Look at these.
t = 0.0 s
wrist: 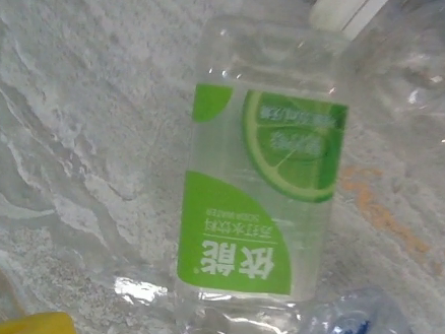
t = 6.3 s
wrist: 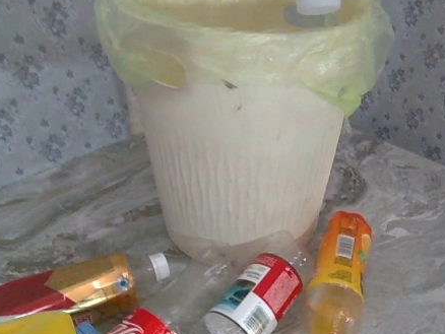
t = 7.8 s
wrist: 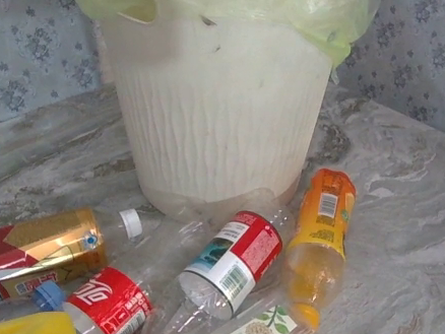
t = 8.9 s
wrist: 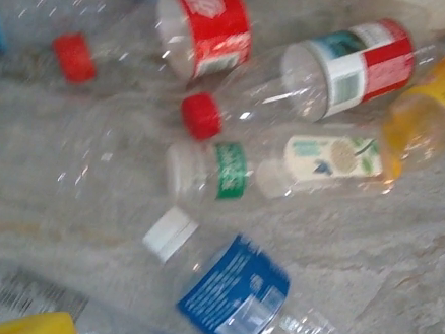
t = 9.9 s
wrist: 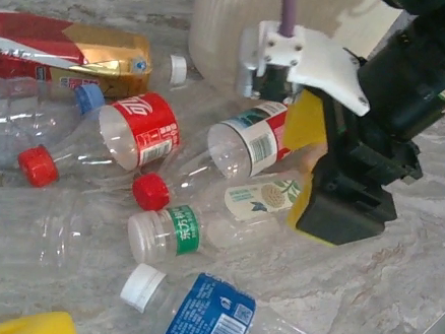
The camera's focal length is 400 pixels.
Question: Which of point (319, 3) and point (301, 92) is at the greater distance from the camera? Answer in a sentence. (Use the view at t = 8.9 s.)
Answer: Between point (319, 3) and point (301, 92), the one lying at greater depth is point (319, 3).

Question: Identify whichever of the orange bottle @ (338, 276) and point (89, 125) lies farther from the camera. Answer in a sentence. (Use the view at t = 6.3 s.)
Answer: Between the orange bottle @ (338, 276) and point (89, 125), the one lying at greater depth is point (89, 125).

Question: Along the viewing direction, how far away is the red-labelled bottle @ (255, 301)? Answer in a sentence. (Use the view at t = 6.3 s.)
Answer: The distance between the camera and the red-labelled bottle @ (255, 301) comes out to 38.1 cm.

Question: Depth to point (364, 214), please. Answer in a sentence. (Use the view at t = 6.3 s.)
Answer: The z-distance from the camera to point (364, 214) is 58.6 cm.

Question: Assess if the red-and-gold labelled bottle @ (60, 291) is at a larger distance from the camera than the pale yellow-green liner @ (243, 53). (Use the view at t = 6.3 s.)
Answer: Yes.

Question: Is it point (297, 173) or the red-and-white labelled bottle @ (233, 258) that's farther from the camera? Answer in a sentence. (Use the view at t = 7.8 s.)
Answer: Of point (297, 173) and the red-and-white labelled bottle @ (233, 258), the one with the larger depth is point (297, 173).

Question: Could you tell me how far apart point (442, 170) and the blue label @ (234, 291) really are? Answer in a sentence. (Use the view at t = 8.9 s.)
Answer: Measured in 3D, the distance from point (442, 170) to the blue label @ (234, 291) is 26.5 cm.

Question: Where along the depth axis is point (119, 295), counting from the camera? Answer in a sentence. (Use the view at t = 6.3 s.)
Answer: The z-distance from the camera to point (119, 295) is 42.0 cm.

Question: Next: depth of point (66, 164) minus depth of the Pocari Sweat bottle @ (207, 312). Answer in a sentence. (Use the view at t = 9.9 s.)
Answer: Compared with the Pocari Sweat bottle @ (207, 312), point (66, 164) is farther from the lens by 9.9 cm.

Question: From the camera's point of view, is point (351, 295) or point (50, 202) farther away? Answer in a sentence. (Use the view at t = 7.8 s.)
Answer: Seen from the camera, of point (50, 202) and point (351, 295) the further one is point (50, 202).

